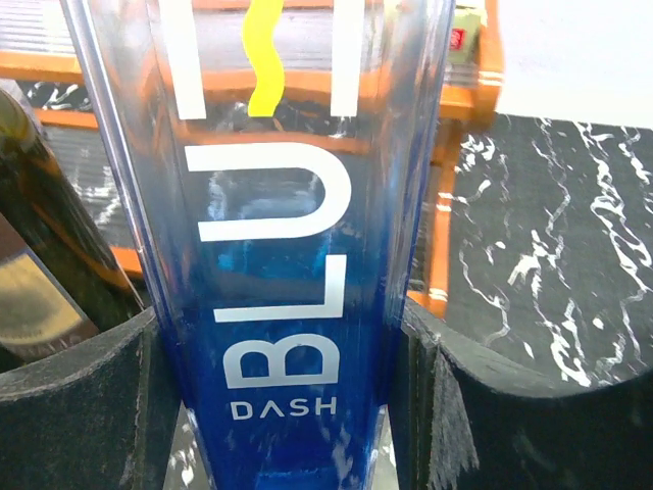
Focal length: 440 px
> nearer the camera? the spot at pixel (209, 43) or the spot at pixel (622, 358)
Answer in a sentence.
Looking at the spot at pixel (209, 43) and the spot at pixel (622, 358), the camera sits closer to the spot at pixel (209, 43).
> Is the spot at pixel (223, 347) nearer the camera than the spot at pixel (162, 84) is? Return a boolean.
False
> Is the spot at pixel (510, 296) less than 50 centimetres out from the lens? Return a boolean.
True
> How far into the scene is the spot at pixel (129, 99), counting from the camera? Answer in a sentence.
Looking through the camera, the spot at pixel (129, 99) is about 7.2 centimetres away.
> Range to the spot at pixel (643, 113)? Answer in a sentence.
The z-distance from the camera to the spot at pixel (643, 113) is 48.1 centimetres.
